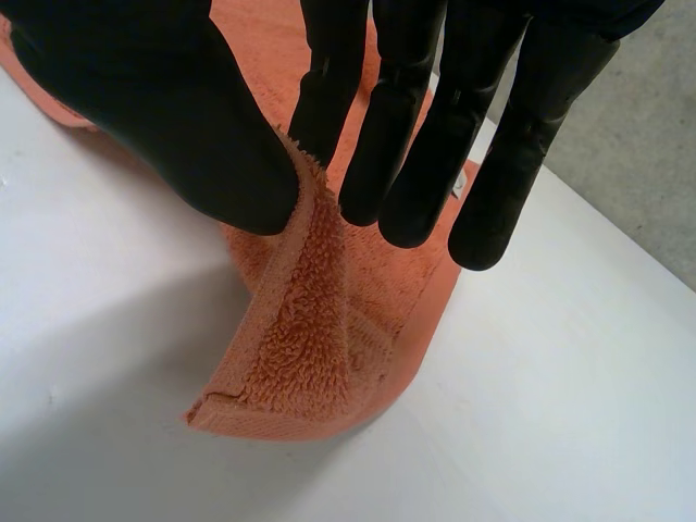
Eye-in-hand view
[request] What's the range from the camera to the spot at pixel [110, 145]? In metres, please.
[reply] 0.193
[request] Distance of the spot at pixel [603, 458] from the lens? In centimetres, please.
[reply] 22.7
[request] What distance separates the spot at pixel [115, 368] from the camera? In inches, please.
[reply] 5.4
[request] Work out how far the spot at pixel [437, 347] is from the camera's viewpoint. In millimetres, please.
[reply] 223
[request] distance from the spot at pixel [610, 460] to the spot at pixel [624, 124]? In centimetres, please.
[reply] 48.0
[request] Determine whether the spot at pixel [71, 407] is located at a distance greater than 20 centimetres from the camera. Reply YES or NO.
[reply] NO
